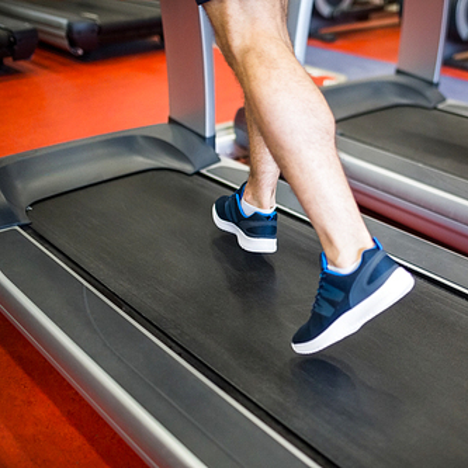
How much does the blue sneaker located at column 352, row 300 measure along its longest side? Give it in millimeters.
roughly 269 mm

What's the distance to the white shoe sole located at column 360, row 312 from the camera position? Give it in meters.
roughly 1.901 m

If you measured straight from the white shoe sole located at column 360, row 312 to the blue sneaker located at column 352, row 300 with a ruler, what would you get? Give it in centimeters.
roughly 3.8 cm

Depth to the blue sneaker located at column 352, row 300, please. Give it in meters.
roughly 1.881 m

